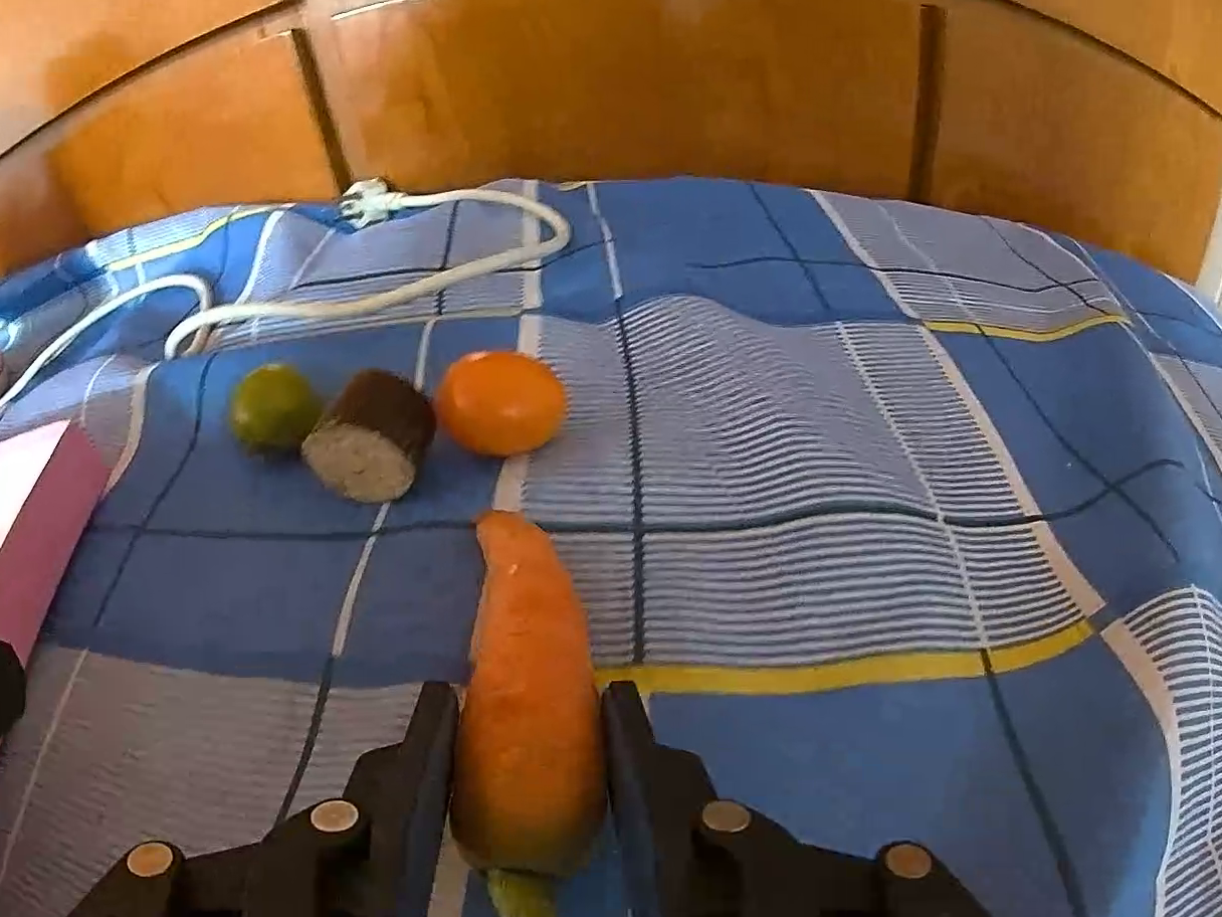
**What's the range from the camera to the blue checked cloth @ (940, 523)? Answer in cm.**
15.5

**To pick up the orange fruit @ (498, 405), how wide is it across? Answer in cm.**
4.1

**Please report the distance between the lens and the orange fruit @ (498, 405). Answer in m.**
0.182

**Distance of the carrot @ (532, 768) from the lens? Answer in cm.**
9.9

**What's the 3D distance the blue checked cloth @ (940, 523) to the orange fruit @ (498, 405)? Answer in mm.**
139

